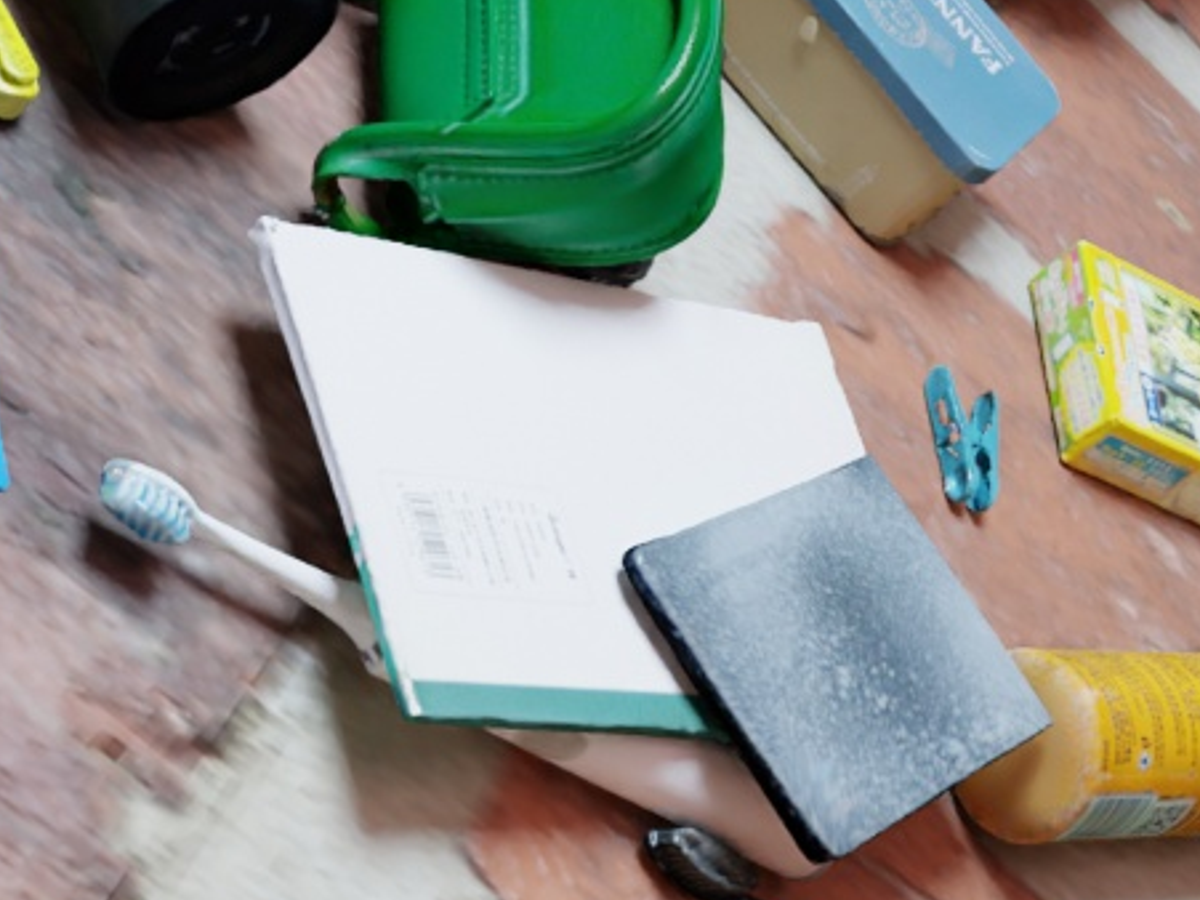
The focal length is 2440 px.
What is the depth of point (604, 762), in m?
0.607
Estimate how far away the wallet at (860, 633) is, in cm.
66.7
